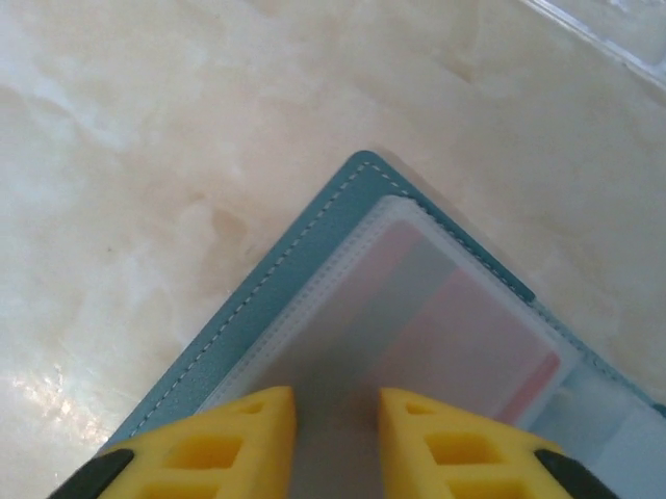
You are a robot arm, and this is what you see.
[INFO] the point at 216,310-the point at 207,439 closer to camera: the point at 207,439
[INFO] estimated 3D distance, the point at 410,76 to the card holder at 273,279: 7 centimetres
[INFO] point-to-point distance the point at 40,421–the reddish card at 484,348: 11 centimetres
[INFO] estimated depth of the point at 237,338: 10 centimetres
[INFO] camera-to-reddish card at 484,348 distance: 9 centimetres
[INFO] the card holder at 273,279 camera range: 10 centimetres
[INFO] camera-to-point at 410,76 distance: 11 centimetres
